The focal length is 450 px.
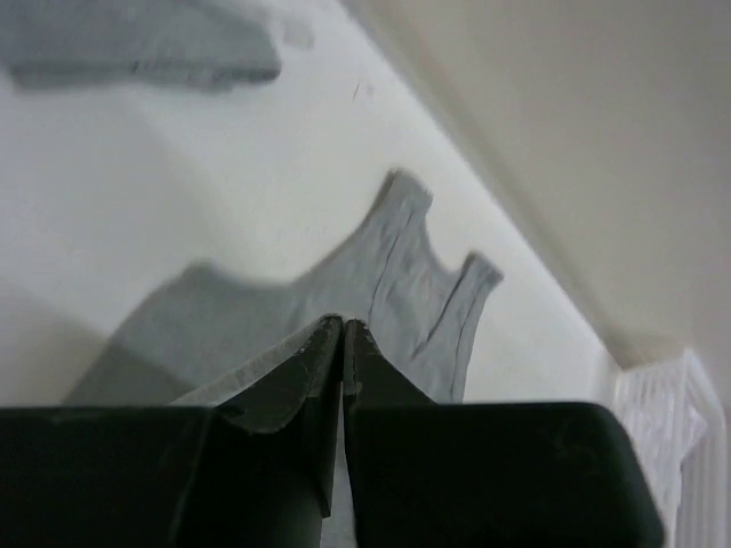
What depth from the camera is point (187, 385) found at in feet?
0.99

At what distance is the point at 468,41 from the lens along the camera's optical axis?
0.45 metres

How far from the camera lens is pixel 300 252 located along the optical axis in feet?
1.22

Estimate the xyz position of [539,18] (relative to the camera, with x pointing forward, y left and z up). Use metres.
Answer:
(0.404, -0.168, 0.240)

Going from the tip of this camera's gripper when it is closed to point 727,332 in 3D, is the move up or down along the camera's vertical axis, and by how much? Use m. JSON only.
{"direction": "down", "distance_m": 0.058}

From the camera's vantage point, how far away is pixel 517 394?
1.815ft

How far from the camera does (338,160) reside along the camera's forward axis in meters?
0.41

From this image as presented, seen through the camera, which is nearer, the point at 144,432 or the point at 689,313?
the point at 144,432

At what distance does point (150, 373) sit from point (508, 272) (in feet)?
1.45

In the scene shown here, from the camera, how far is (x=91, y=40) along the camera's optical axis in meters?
0.27

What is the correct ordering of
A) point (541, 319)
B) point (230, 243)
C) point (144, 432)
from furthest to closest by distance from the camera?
1. point (541, 319)
2. point (230, 243)
3. point (144, 432)

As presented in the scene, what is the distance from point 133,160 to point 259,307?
5.30 inches

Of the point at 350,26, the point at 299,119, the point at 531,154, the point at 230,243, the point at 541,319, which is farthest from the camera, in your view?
the point at 541,319

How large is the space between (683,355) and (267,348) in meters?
0.68

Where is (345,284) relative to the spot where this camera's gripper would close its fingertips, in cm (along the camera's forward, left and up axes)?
(24.9, 0.5, 1.3)

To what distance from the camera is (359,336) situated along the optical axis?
4.79 inches

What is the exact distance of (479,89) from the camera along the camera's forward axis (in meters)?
0.49

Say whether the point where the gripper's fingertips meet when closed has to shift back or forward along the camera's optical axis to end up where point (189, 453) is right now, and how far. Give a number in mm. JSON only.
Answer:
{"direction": "back", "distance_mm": 117}

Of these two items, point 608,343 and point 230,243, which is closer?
point 230,243

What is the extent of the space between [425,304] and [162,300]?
0.26m

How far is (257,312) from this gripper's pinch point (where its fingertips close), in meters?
0.20

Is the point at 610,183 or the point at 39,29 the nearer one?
the point at 39,29

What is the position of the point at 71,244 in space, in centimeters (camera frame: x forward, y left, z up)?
(26.7, 17.3, 2.2)

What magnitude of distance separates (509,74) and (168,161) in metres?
0.35

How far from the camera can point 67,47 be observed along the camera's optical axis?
261 millimetres

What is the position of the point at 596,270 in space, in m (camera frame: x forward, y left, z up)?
(0.635, -0.344, 0.015)

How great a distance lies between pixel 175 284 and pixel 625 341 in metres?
0.74
